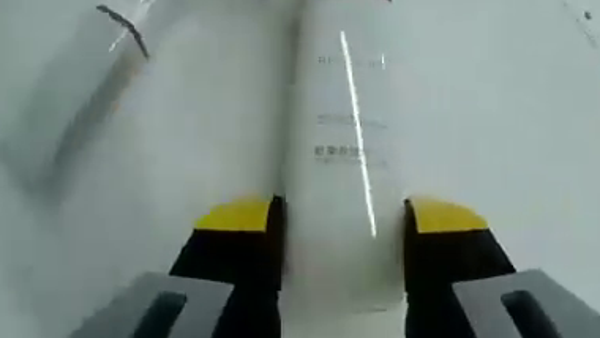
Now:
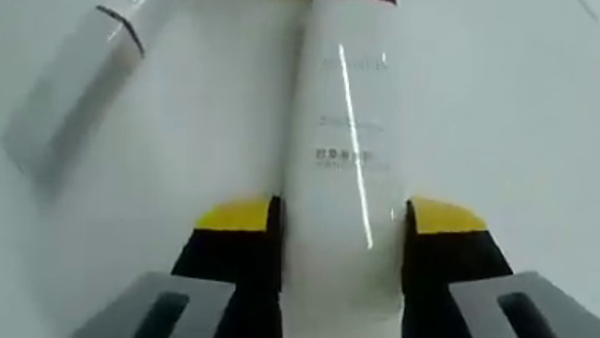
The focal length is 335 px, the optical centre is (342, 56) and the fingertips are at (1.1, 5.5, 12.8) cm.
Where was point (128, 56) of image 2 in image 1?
[132, 62]
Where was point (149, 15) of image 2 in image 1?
[155, 18]
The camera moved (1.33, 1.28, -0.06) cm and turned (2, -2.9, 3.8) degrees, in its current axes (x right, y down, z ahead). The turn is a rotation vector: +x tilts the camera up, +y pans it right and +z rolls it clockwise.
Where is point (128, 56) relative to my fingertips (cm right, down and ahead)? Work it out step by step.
Same point in image 1: (132, 62)
Lens distortion: too large to triangulate
Depth ≈ 13.7 cm
Right of the camera ≈ -10.3 cm
Down from the camera ≈ 0.0 cm
Offset = (right, down, depth) - fingertips = (-10.3, 0.0, 13.7) - (1.1, 5.5, 12.8) = (-11.4, -5.5, 0.9) cm
Between the fingers? no
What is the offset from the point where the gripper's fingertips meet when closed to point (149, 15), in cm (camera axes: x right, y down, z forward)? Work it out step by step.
Same point in image 1: (155, 18)
Lens distortion: too large to triangulate
Depth ≈ 14.5 cm
Right of the camera ≈ -9.6 cm
Down from the camera ≈ -2.0 cm
Offset = (right, down, depth) - fingertips = (-9.6, -2.0, 14.5) - (1.1, 5.5, 12.8) = (-10.7, -7.5, 1.7) cm
Between the fingers? no
